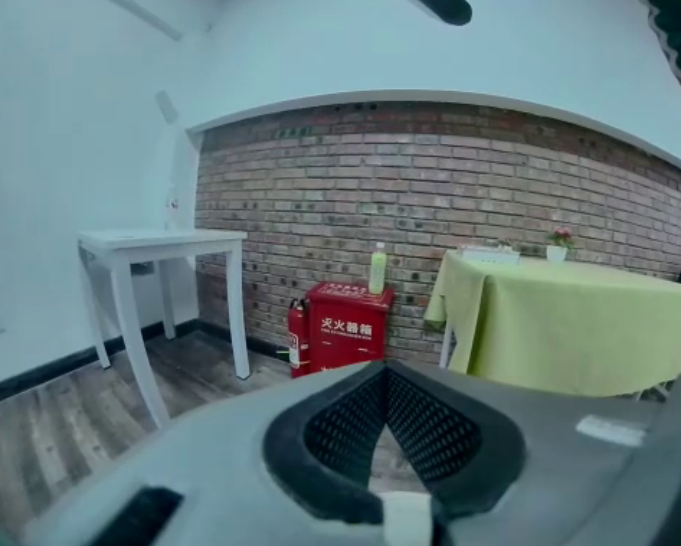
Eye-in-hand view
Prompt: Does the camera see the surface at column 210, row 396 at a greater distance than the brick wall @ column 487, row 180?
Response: yes

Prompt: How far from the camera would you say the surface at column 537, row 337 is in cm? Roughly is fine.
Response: 30 cm

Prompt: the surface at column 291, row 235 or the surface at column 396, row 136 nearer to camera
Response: the surface at column 396, row 136

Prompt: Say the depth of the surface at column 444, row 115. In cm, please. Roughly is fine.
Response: 77 cm

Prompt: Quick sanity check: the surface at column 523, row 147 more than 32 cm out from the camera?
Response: yes

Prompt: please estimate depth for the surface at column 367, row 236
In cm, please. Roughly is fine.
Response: 99 cm

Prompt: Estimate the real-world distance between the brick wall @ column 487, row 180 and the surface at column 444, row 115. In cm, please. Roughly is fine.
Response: 36 cm

